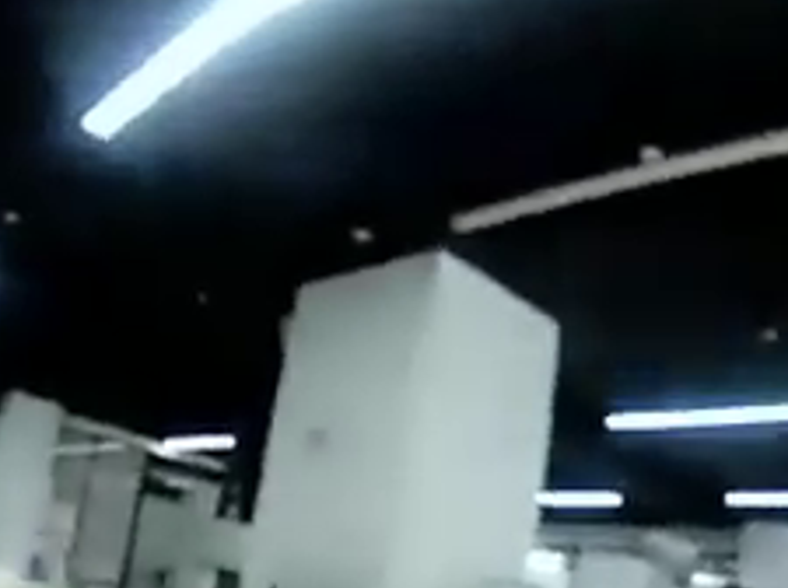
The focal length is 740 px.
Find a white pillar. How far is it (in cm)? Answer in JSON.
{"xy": [408, 432], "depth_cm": 318.1}
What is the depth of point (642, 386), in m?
4.398
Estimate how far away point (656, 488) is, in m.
4.651
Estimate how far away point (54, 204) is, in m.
3.620
